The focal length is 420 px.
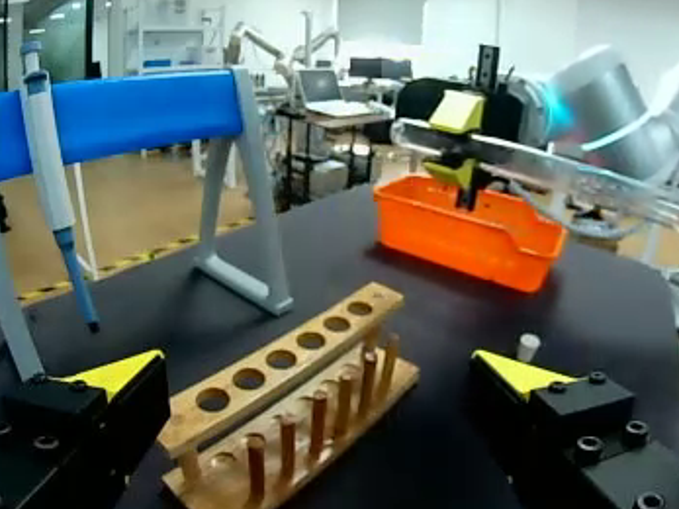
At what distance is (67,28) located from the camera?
4.131m

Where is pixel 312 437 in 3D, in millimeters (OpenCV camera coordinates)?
(-18, 136, 286)

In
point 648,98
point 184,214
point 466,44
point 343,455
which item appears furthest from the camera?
point 466,44

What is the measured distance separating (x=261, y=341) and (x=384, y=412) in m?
0.156

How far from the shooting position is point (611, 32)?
3.574m

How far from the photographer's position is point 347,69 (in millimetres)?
5963

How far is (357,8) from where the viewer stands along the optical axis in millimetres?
5596

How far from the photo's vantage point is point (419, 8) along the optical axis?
5.032m

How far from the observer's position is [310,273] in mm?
572

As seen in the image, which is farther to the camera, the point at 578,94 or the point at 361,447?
the point at 578,94

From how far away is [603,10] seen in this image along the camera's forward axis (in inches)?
138.65

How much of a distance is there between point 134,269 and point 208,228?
0.429ft

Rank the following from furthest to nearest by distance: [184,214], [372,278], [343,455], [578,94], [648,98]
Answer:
[648,98], [184,214], [372,278], [578,94], [343,455]

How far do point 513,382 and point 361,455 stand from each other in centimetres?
26.3

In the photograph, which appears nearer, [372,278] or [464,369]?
[464,369]

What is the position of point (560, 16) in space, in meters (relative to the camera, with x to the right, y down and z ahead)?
(2.701, -2.719, 3.840)

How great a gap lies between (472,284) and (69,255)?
0.493 metres

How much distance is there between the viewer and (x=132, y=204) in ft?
9.251

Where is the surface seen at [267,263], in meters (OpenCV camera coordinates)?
(-0.081, 0.011, 0.464)

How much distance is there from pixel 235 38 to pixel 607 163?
9.184 ft

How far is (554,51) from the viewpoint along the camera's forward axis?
407.4cm

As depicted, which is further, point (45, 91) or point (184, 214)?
point (184, 214)

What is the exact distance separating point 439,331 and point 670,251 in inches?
126.84
